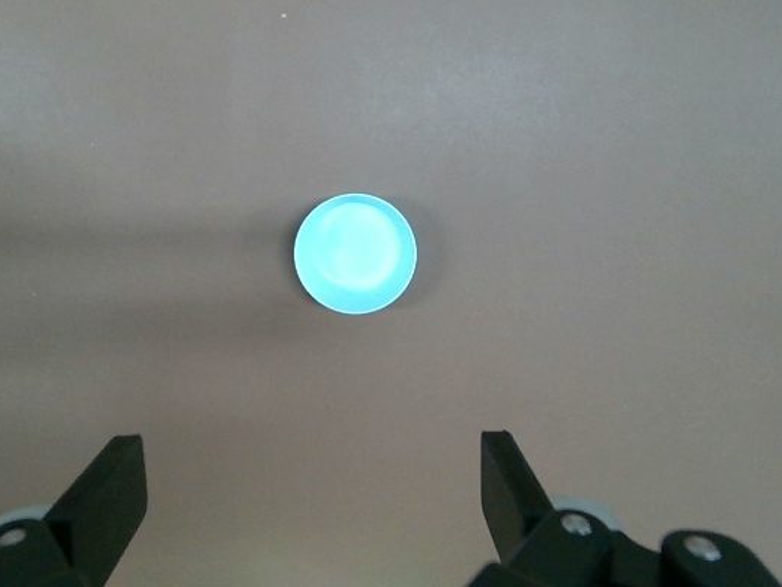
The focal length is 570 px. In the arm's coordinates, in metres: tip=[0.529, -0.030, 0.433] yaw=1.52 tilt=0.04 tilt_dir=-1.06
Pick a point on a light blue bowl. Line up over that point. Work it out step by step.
Light blue bowl: pixel (355, 243)
Going straight down, the gripper lands at: (350, 234)
Gap right in the picture ≈ 0.005 m
Gap up in the picture ≈ -0.009 m
Picture right, in the arm's axes = (cos(yaw), sin(yaw)) = (cos(1.52), sin(1.52)) = (0.051, 0.999)
Picture up, in the arm's axes = (-sin(yaw), cos(yaw)) = (-0.999, 0.051)
Move = gap right × picture right + gap up × picture up = 0.005 × (0.051, 0.999) + (-0.009) × (-0.999, 0.051) = (0.009, 0.005) m
New position = tip + move = (0.529, -0.030) + (0.009, 0.005) = (0.538, -0.025) m
Distance to move = √(0.009² + 0.005²) = 0.010 m
Lined up before the move (within 0.02 m)? 0.010 < 0.02, so yes
